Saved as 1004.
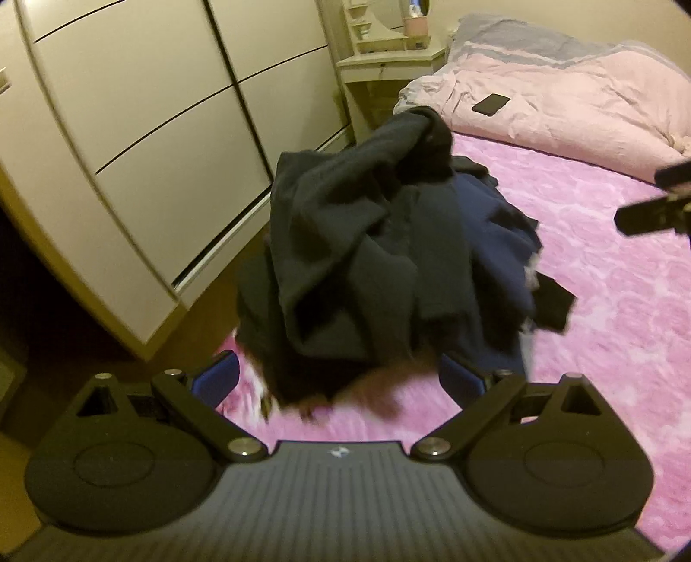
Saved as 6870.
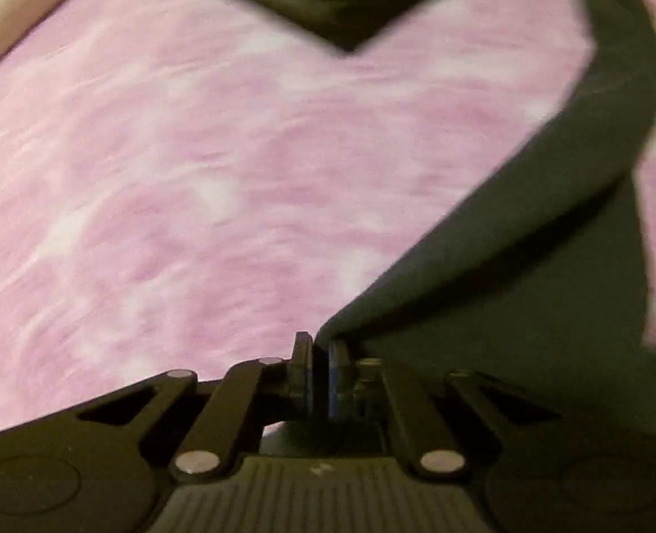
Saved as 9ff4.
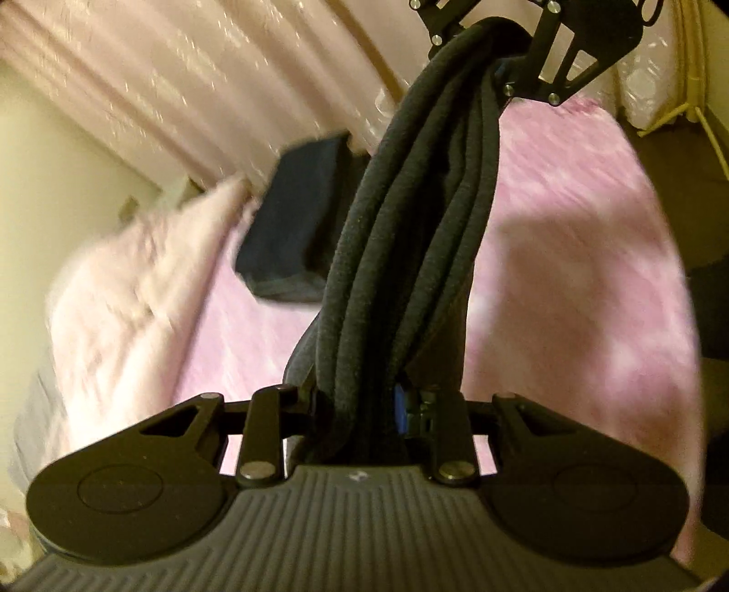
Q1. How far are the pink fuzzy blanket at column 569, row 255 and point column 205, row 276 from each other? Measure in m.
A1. Roughly 0.912 m in a straight line.

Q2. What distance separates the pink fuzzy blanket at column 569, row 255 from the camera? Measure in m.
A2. 0.418 m.

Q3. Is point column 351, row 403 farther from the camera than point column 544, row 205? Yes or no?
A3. No

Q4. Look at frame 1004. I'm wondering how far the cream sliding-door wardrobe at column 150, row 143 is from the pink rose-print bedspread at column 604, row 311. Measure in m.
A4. About 1.490 m, straight-line.

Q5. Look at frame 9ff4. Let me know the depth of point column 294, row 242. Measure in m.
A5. It's about 0.570 m away.

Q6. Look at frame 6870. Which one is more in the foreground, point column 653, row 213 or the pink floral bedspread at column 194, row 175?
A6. It's point column 653, row 213.

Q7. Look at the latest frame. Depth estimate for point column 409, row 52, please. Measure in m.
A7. It's about 0.967 m away.

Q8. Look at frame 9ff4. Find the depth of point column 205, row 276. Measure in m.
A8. It's 0.933 m away.

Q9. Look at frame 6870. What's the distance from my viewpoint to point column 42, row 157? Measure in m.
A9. Looks like 0.354 m.

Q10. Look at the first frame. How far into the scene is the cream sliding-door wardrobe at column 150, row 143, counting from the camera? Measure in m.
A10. 1.052 m from the camera.

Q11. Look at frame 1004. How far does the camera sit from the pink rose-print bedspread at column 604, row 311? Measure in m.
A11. It's 0.411 m away.

